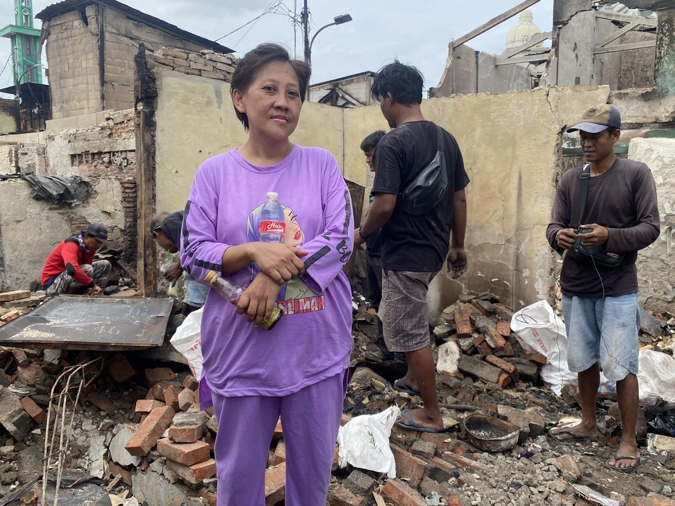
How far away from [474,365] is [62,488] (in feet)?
10.5

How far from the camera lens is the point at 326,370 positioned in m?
1.67

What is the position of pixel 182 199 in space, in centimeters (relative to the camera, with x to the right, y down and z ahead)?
(-187, -65, 593)

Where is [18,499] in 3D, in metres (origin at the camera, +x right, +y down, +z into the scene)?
(-1.90, 1.47, 2.96)

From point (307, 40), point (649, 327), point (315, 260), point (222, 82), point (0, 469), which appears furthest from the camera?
point (307, 40)

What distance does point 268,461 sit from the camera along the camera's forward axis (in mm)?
2755

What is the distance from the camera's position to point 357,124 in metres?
6.84

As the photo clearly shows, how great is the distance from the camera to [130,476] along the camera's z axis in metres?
3.10

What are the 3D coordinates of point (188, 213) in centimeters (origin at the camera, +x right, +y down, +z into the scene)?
(-50, -13, 165)

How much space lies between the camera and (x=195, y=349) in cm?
341

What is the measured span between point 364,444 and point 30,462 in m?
2.45

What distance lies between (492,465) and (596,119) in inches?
81.2

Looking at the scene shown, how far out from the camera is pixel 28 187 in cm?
725

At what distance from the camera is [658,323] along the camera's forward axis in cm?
512

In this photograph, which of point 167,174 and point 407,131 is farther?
point 167,174

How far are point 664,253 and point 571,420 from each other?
3.25 metres

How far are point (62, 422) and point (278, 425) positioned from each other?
1.17 meters

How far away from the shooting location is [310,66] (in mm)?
1903

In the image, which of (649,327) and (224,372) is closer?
(224,372)

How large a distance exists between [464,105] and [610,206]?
313cm

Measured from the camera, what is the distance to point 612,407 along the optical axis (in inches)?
128

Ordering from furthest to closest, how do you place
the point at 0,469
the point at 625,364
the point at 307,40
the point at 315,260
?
the point at 307,40 > the point at 0,469 > the point at 625,364 > the point at 315,260

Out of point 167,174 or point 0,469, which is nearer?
point 0,469
